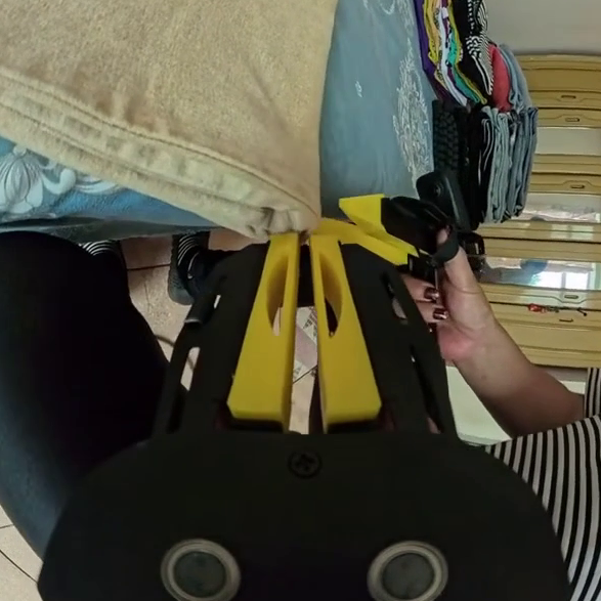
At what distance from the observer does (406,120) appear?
0.65m

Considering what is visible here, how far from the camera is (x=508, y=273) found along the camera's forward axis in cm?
178.4

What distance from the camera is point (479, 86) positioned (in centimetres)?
86.8

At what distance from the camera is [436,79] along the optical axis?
871 mm

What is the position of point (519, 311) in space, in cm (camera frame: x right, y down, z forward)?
(164.7, 15.4, 181.1)

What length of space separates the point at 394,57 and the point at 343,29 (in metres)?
0.33

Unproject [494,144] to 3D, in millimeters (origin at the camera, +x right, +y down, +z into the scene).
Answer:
(779, -584, 868)

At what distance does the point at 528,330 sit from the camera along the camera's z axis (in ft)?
5.95

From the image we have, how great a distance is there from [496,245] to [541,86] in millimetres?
1216

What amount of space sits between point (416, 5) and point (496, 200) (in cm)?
92.1

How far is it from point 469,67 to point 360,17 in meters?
0.75

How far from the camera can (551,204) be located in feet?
4.76

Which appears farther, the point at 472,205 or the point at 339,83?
the point at 472,205

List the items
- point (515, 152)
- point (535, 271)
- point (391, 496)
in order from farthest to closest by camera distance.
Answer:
point (535, 271)
point (515, 152)
point (391, 496)

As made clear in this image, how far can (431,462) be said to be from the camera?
0.05 m

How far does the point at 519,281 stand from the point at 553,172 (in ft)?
2.68

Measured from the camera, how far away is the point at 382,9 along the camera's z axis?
1.540 ft

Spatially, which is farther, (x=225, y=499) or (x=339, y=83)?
(x=339, y=83)

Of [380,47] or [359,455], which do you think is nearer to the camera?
[359,455]

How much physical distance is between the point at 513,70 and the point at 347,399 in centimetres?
187.8

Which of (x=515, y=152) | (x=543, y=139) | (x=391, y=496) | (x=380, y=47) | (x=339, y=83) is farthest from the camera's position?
(x=543, y=139)

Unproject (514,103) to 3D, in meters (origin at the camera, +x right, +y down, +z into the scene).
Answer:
(1.145, -0.975, 1.009)

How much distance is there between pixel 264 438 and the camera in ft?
0.19
